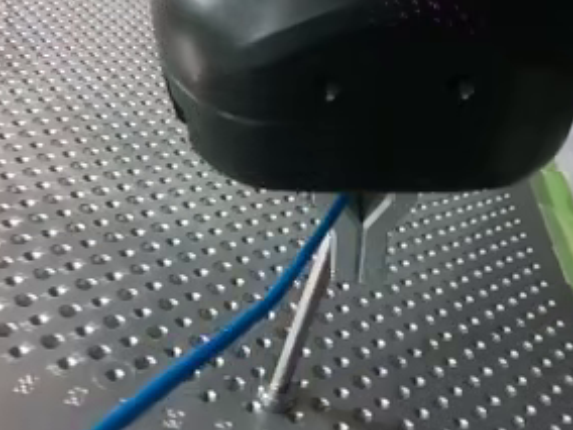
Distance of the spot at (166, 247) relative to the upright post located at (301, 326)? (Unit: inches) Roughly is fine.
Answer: 5
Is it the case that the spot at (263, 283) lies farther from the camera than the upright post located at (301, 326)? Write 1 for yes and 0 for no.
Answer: 1
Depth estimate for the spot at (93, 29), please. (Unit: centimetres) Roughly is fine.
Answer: 58
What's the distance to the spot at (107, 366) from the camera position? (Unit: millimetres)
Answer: 264
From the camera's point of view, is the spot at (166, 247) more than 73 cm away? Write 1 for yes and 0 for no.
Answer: 0
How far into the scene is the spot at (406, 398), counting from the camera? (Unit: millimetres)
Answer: 291
